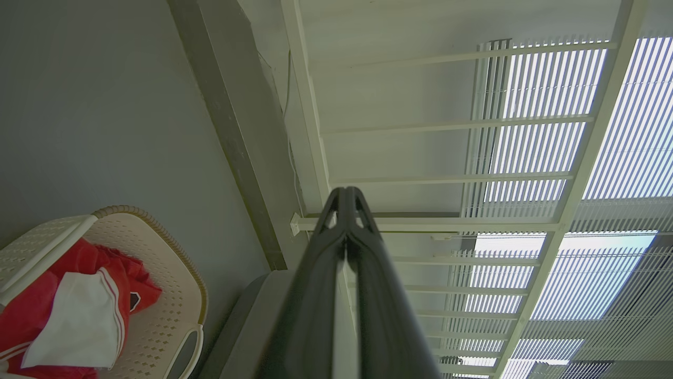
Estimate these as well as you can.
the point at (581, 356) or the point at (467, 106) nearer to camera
Between the point at (581, 356) and the point at (467, 106), the one more in the foreground is the point at (467, 106).

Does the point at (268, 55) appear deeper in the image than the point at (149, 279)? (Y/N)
Y

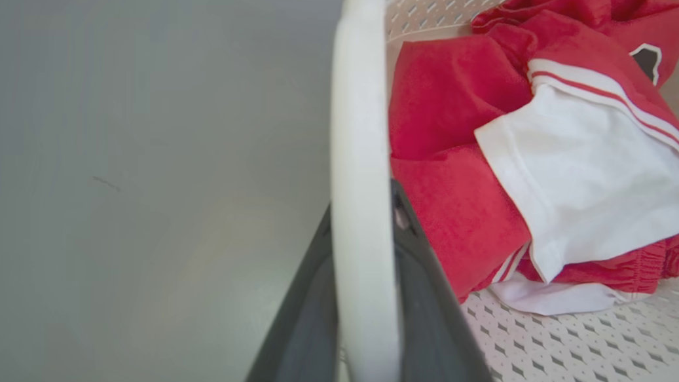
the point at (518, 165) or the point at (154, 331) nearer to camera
Between the point at (518, 165) and the point at (154, 331), the one more in the foreground is the point at (518, 165).

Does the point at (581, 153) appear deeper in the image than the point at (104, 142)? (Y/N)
N

